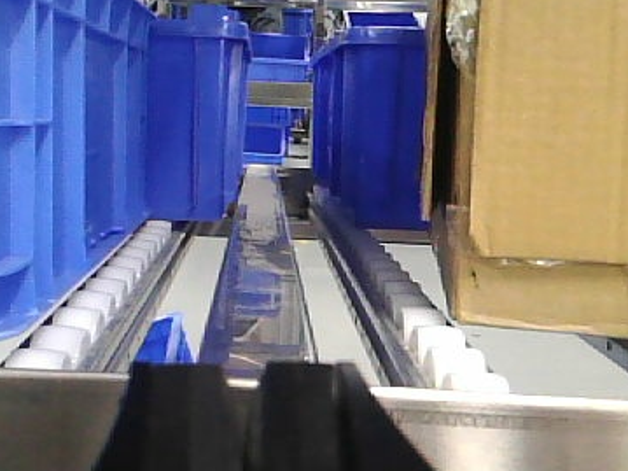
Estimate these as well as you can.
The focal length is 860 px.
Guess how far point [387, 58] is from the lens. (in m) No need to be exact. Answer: About 0.72 metres.
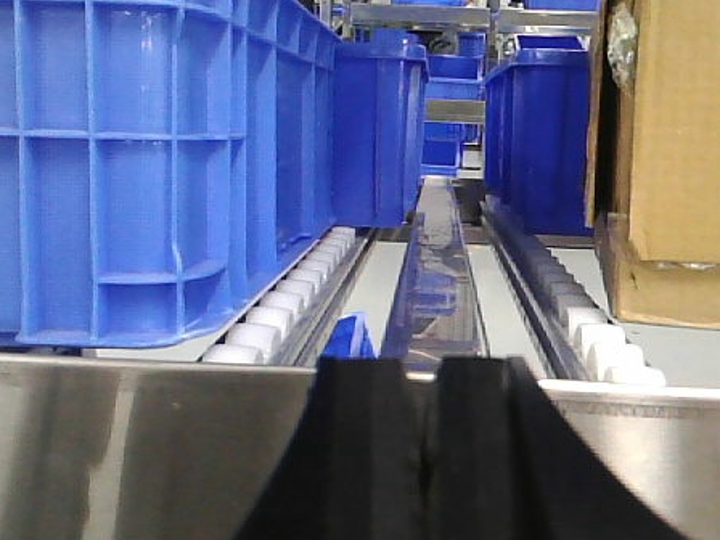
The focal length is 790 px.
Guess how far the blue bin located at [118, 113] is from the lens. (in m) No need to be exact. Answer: About 0.31 metres.
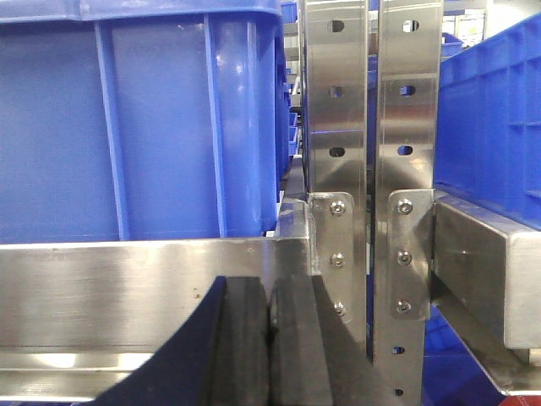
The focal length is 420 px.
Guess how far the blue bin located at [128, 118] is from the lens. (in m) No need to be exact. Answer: About 0.27 metres.
